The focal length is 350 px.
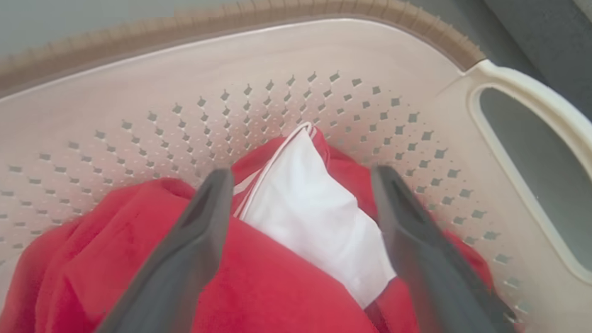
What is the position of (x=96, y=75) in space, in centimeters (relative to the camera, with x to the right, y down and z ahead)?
(-8.7, -4.0, 15.3)

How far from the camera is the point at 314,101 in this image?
0.681 ft

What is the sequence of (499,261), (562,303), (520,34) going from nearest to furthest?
(562,303), (499,261), (520,34)

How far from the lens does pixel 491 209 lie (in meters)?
0.155

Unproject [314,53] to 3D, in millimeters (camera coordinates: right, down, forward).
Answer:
(10, -60, 181)

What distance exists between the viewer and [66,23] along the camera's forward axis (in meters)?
0.291

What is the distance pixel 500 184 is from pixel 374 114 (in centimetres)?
7.5

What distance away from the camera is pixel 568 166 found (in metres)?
0.345

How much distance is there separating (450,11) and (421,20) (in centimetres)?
26.8

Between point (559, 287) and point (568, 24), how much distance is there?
199 millimetres

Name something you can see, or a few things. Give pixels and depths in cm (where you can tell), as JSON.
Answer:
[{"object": "basket wall", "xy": [69, 121], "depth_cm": 16.1}, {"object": "white panel", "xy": [310, 222]}, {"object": "clothing", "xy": [253, 312]}]

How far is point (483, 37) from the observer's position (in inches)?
13.22

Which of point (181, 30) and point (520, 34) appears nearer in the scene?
point (181, 30)

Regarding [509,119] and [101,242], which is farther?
[509,119]

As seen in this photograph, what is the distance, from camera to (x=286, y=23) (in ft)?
0.549

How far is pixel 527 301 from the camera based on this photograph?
14.8cm

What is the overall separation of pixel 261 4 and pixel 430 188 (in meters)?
0.126

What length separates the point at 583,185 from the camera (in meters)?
0.340
